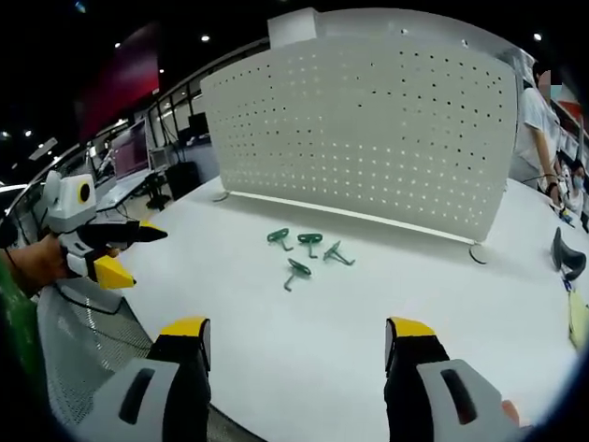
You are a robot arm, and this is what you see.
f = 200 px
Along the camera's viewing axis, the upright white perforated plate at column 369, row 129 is 30.0 centimetres out.
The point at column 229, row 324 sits 23.1 centimetres from the camera.
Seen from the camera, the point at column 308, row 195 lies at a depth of 44.9 centimetres.
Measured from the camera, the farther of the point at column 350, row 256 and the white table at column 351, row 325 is the point at column 350, row 256.
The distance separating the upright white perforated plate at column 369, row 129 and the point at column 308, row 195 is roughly 20.5 centimetres.
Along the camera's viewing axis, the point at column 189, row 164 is 230.6 centimetres out.
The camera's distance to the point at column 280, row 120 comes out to 37.7 centimetres.
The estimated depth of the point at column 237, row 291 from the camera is 28.0 centimetres.
